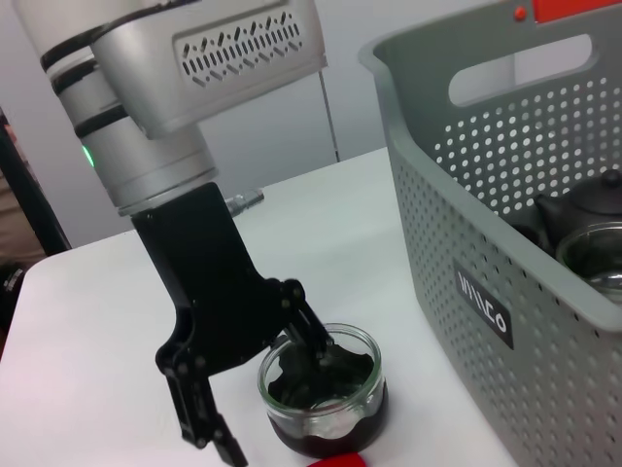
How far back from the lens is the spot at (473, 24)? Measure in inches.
Close to 15.5 in.

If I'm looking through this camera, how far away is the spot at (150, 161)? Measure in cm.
Close to 25.7 cm.

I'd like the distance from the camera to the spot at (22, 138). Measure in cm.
73.1 cm.

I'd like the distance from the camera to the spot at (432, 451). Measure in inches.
Its depth is about 13.4 in.

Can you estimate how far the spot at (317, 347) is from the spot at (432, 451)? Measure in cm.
Around 8.8 cm.

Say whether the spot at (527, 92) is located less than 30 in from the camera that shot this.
Yes.

